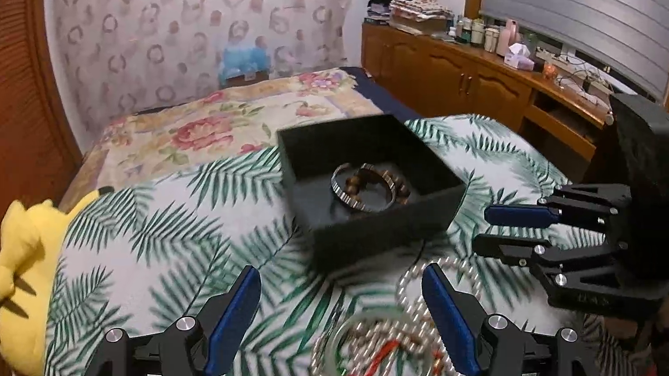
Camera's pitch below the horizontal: 43 deg
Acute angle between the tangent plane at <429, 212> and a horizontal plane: 88 deg
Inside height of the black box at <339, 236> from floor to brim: 0.055 m
